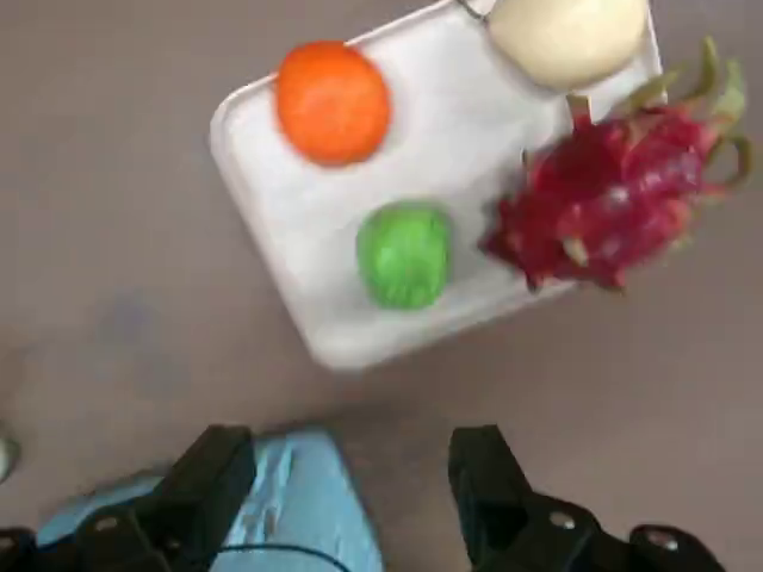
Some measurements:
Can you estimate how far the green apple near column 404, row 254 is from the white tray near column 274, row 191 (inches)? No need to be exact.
That's roughly 5 inches.
